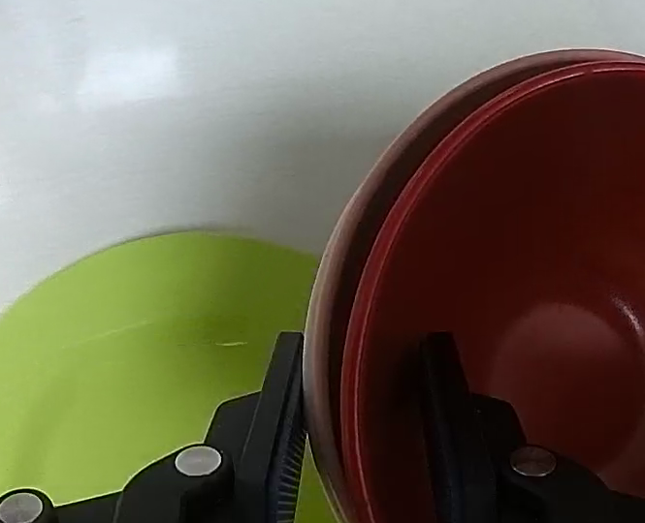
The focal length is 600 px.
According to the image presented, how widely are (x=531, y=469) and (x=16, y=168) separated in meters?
0.264

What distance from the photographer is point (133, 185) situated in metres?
0.261

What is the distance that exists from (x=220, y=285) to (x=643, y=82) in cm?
16.7

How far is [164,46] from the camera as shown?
29.7cm

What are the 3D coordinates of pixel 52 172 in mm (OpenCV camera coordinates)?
(-128, -39, 260)

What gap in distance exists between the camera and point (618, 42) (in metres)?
0.338

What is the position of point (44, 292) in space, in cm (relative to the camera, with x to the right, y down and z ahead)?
(-10.7, 1.4, 21.3)

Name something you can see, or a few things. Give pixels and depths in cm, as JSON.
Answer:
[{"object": "green plate", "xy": [138, 411], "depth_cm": 21.4}, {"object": "white counter", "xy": [198, 81], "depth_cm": 28.9}]

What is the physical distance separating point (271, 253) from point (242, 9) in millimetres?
165

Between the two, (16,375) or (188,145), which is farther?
(188,145)

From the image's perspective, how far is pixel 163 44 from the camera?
0.298 metres

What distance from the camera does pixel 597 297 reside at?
0.453 ft

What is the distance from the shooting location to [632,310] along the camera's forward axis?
13.8cm

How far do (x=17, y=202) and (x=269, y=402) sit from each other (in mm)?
210

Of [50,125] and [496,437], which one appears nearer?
[496,437]

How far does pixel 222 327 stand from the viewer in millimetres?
225

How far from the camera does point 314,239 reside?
0.258 m

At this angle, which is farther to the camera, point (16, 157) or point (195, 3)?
point (195, 3)
